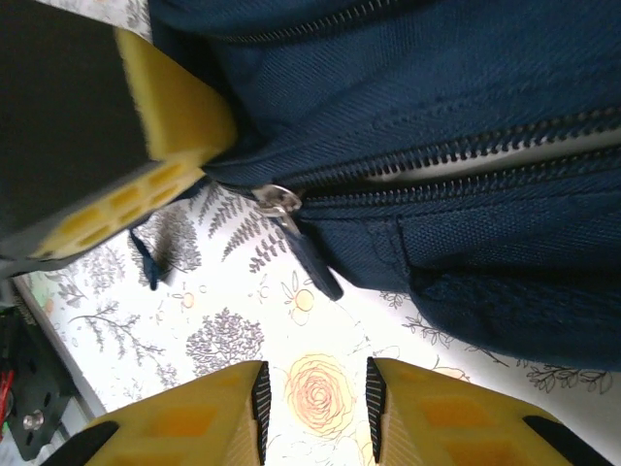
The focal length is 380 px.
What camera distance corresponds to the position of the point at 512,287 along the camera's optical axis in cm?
8.4

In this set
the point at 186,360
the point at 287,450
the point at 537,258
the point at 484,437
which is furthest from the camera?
the point at 186,360

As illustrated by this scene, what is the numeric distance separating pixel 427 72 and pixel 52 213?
0.080 m

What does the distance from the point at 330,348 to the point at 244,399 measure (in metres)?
0.107

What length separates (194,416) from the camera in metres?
0.072

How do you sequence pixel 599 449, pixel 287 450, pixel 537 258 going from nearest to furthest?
1. pixel 537 258
2. pixel 599 449
3. pixel 287 450

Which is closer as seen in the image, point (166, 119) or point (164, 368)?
point (166, 119)

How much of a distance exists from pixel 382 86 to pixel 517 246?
0.046 m

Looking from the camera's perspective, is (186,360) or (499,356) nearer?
(499,356)

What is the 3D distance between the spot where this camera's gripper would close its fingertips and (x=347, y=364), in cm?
7.9

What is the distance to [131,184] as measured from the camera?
3.57 inches

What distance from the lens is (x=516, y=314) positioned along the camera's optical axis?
0.082 meters

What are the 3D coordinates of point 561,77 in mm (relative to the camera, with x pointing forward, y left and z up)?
(62, -41, 26)

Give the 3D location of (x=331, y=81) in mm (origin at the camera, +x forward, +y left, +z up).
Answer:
(96, -5, 39)

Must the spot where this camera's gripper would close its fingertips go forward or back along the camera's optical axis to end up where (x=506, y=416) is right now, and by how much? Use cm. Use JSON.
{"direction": "back", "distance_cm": 3.0}

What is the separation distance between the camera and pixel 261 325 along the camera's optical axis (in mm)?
194

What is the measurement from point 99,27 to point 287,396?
16.1 centimetres

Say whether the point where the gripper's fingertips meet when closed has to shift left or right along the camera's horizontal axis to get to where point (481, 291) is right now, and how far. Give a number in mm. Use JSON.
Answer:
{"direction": "right", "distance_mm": 38}

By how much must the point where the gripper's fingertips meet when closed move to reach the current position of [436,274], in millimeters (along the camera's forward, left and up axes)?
(1, -30, 25)

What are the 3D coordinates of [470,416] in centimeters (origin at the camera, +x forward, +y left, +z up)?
(6.9, -2.9, -3.4)

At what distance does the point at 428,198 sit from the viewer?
8.3cm

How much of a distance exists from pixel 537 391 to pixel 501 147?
0.102 metres

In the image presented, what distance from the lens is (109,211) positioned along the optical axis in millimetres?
96

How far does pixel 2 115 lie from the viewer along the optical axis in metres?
0.075

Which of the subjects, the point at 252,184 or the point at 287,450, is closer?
the point at 252,184

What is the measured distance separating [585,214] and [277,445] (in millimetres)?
165

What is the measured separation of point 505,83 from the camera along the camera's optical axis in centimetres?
6.5
